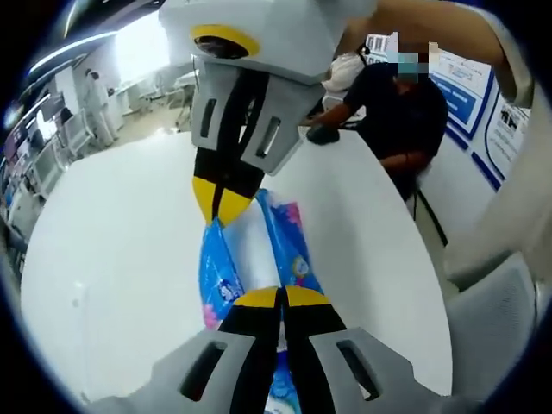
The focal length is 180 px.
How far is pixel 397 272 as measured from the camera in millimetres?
205

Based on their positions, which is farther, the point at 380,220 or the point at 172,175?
the point at 172,175

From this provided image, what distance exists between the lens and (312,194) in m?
0.291

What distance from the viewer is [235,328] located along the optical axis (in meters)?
0.061

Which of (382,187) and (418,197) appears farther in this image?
(418,197)

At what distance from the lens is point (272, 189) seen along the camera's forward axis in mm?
293

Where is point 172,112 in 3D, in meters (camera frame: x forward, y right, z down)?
(2.450, -1.912, -1.624)

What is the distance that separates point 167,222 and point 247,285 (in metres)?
0.156

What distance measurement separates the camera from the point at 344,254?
0.224 metres

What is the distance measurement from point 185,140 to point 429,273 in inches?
22.75

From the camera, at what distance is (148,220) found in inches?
9.26

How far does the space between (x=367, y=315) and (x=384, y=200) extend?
8.03 inches

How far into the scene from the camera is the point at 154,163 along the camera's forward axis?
0.331 metres

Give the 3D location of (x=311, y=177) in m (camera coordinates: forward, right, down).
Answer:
(0.319, 0.052, -0.051)

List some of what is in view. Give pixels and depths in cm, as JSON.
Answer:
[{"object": "soft blue tissue pack", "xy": [289, 241], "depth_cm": 14.2}]

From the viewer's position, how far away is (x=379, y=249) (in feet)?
0.754

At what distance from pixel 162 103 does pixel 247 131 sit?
4375 mm

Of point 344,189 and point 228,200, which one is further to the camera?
point 344,189
